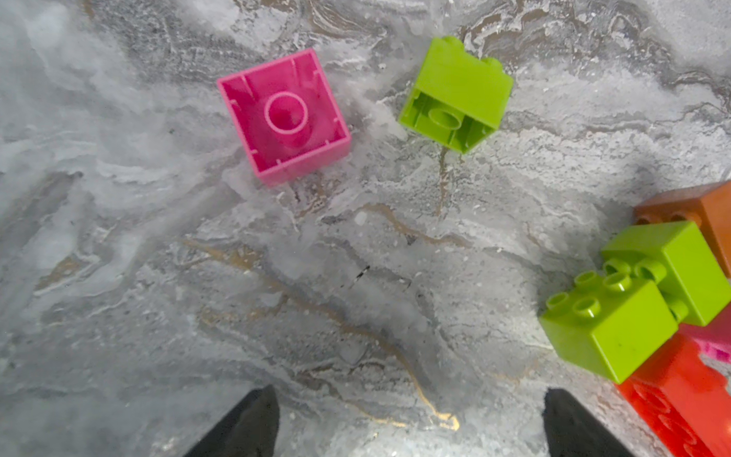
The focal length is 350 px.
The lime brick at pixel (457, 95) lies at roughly 11.1cm from the camera.
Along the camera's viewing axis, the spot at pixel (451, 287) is 13.9cm out.
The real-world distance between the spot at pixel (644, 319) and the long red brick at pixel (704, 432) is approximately 4.3cm.
